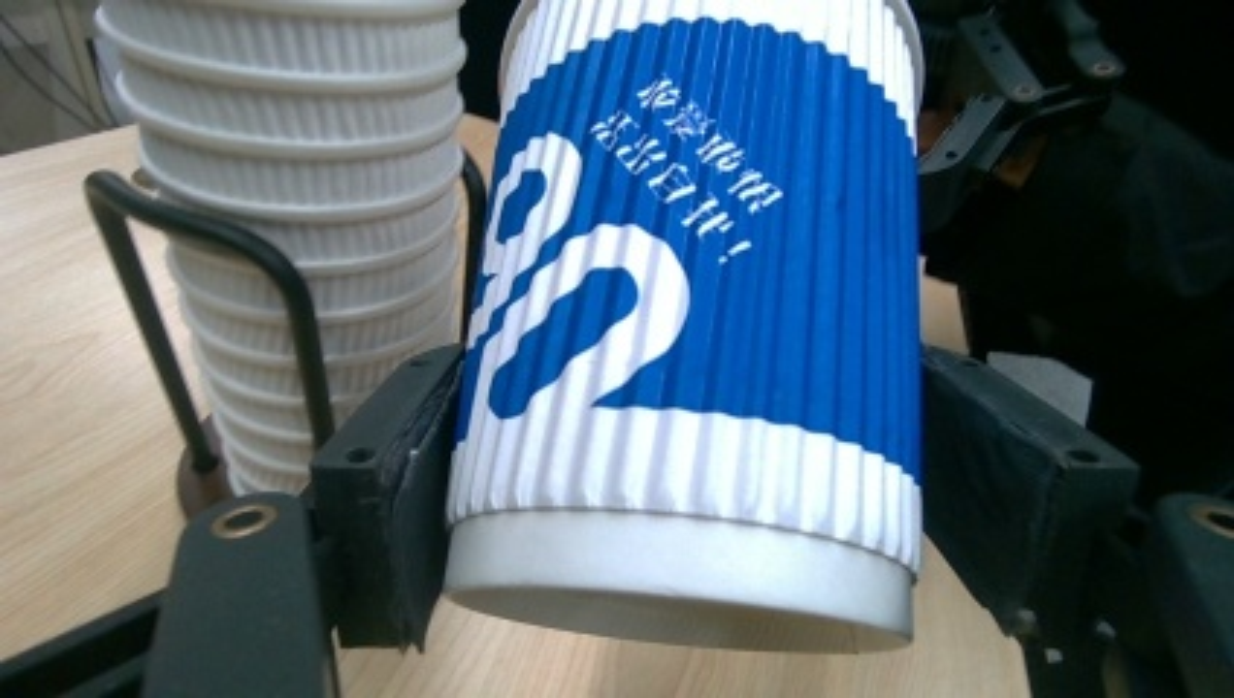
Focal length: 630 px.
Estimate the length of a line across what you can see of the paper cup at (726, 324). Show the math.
Real span ≈ 5.2 cm
Endpoints: (471, 323), (913, 326)
Span in pixels = √((913 − 471)² + (326 − 323)²) = 442 px
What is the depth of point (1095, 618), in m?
0.07
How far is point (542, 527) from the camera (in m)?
0.06
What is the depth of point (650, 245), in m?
0.07
